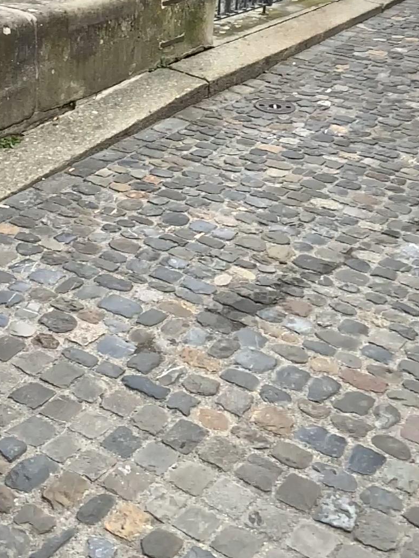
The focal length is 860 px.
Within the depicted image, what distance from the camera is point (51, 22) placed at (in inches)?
153

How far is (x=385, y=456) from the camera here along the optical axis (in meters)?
2.24

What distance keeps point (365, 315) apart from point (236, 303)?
0.42 meters

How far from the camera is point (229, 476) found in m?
2.16

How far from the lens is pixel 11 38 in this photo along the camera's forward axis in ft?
12.1

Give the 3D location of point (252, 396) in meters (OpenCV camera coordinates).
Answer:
(0.12, 0.32, 2.43)

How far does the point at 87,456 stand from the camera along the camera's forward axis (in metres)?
2.19

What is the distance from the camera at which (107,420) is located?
91.2 inches

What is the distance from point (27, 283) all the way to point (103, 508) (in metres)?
1.05

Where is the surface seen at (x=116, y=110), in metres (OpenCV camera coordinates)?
(-0.47, -0.84, 4.23)

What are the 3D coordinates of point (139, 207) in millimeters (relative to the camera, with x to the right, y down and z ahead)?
(-278, -288, 3432)

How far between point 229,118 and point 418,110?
1.08 metres

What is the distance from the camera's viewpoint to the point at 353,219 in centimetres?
341

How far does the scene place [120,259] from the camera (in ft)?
10.1

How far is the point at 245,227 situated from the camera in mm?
3310
